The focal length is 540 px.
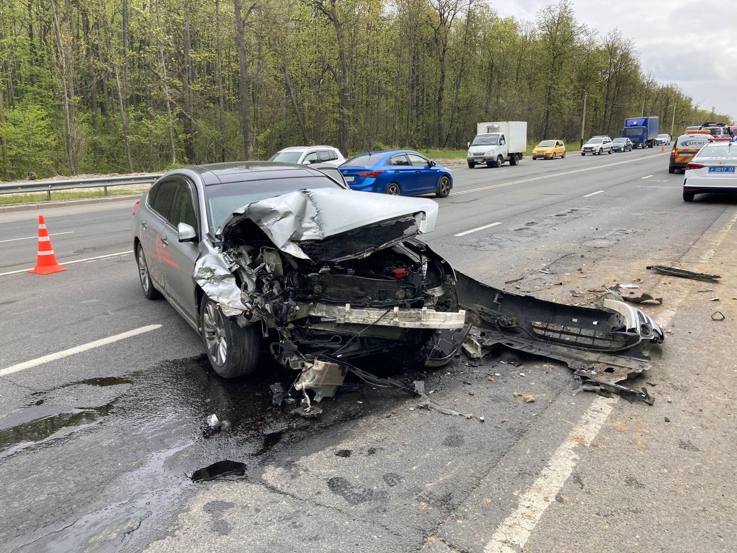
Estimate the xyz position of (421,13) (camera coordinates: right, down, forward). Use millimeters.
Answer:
(4702, -23205, 47719)

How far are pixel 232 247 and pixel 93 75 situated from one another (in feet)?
142

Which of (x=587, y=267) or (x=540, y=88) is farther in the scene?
(x=540, y=88)

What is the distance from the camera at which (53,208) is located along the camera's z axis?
734 inches

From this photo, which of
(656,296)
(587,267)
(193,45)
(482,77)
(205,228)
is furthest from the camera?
(482,77)

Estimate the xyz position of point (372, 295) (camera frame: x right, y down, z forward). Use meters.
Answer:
(0.03, 0.15, 4.11)

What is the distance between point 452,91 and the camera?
61.4 m

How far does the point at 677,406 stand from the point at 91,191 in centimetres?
2266

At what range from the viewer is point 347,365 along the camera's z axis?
4148 mm

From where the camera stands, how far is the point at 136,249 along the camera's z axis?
7.33 m

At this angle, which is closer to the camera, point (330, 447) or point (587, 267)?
point (330, 447)

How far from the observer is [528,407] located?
4043 mm

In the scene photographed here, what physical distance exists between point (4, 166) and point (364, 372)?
128ft

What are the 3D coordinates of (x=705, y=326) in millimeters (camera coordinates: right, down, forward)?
(3511, 519, 5629)

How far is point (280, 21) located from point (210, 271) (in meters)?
32.6

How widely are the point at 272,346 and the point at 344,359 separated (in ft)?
1.92

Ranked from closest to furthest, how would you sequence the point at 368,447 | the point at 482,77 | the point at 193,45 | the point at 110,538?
1. the point at 110,538
2. the point at 368,447
3. the point at 193,45
4. the point at 482,77

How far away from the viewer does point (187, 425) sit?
12.7ft

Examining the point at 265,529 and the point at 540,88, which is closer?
the point at 265,529

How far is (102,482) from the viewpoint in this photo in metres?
3.21

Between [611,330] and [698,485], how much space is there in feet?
6.21

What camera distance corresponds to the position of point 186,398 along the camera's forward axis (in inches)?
168

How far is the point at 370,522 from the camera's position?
2811 millimetres
